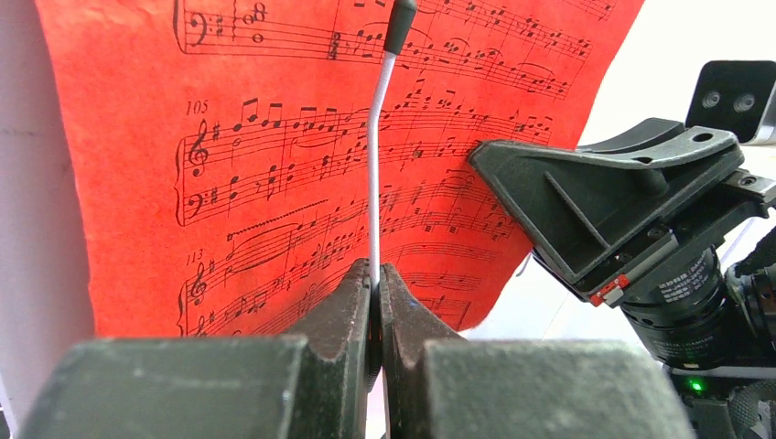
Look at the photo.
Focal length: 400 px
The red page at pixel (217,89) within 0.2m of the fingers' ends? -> Yes
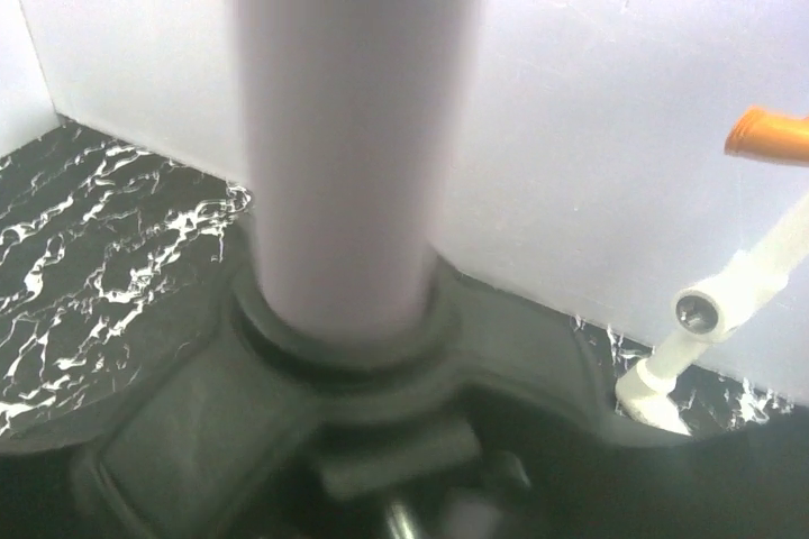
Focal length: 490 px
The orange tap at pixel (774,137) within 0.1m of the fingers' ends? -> No
